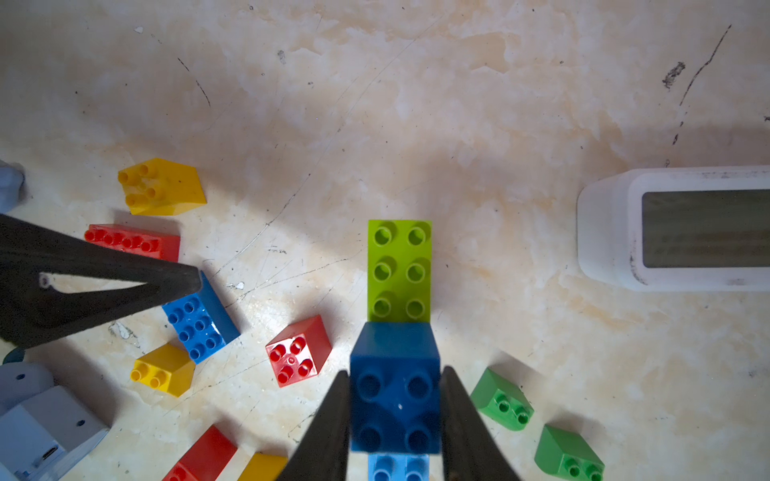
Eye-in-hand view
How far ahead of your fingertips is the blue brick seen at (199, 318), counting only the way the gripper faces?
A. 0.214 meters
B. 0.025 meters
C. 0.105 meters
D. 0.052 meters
C.

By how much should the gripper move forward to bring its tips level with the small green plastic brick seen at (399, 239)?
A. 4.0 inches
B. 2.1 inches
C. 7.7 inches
B.

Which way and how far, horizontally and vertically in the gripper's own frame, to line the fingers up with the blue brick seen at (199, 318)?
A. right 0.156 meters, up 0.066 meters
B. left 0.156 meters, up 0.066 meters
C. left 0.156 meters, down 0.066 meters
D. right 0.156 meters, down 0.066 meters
C.

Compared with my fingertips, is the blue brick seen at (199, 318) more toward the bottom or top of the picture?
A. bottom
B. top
B.

